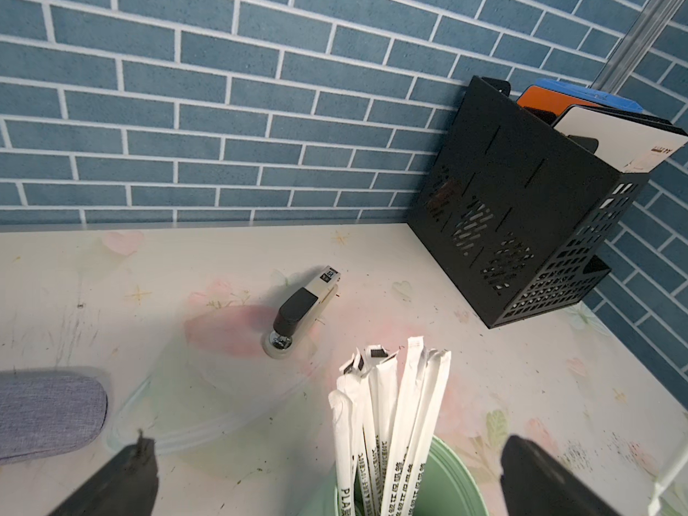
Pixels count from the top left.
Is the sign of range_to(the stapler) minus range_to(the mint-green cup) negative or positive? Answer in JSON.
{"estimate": "positive"}

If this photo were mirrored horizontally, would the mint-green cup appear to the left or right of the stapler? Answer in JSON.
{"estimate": "left"}

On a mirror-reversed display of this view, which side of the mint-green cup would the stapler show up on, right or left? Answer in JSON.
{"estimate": "right"}

